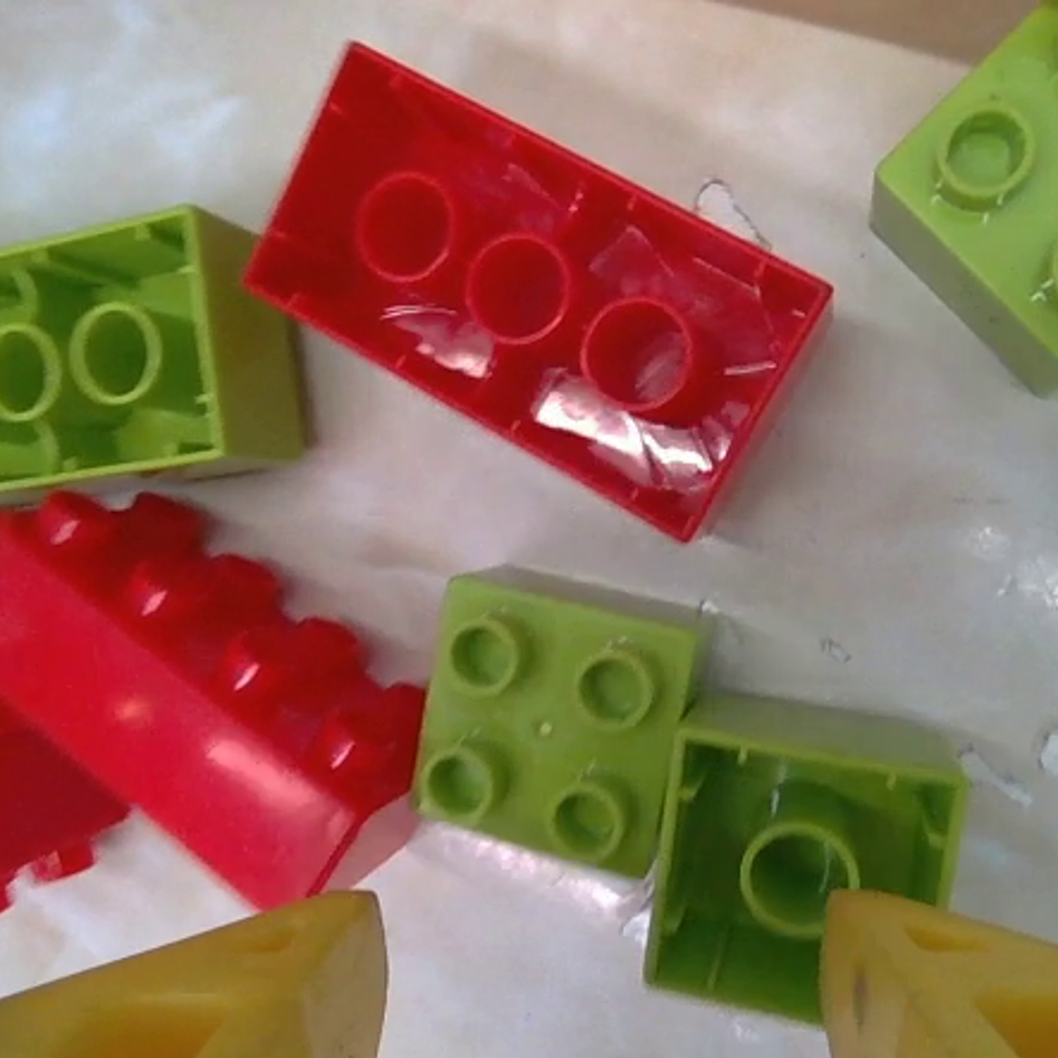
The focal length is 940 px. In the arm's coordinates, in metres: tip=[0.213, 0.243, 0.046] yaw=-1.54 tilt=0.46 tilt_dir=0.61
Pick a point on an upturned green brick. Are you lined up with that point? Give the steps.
Upturned green brick: at (801, 872)
Spot straight below the gripper: (639, 879)
Error right in the image ≈ 0.018 m
Error up in the image ≈ -0.002 m
Image right, in the arm's axes = (cos(yaw), sin(yaw)) = (cos(-1.54), sin(-1.54)) = (0.031, -1.000)
Image up, in the arm's axes = (-sin(yaw), cos(yaw)) = (1.000, 0.031)
Move = error right × image right + error up × image up = 0.018 × (0.031, -1.000) + (-0.002) × (1.000, 0.031) = (-0.001, -0.018) m
Goal = tip + move = (0.213, 0.243) + (-0.001, -0.018) = (0.212, 0.225) m
Distance to move = √((-0.001)² + (-0.018)²) = 0.018 m
Lined up (within 0.02 m)? 0.018 < 0.02, so yes
